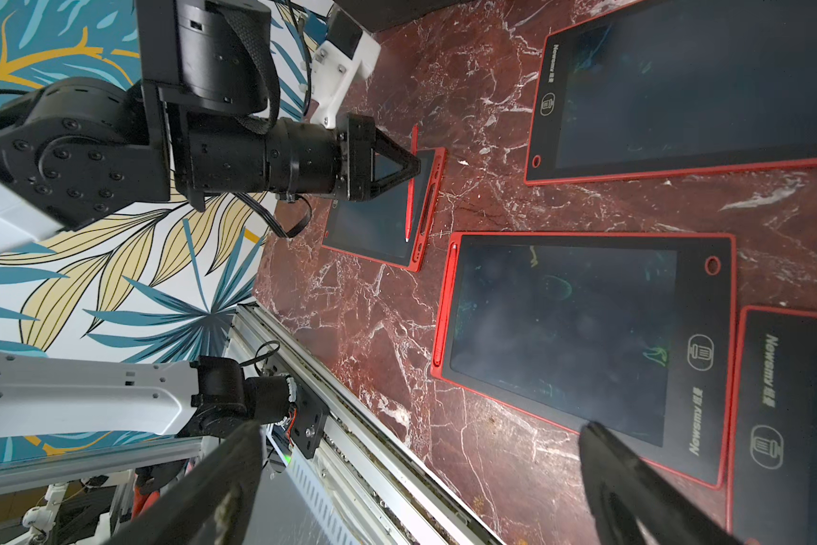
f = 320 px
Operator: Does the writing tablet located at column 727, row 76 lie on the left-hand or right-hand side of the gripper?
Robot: right
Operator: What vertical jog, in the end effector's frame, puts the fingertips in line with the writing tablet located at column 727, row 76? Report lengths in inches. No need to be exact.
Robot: up 4
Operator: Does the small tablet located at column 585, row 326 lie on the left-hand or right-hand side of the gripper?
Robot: right
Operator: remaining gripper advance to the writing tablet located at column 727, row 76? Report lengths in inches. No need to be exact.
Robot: 7
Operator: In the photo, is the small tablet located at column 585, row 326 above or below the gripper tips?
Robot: above
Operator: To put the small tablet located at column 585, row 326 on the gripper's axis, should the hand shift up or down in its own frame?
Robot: down
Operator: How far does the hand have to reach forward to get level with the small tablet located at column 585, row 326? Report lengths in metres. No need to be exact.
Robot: 0.14
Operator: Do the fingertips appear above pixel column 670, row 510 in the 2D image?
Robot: yes
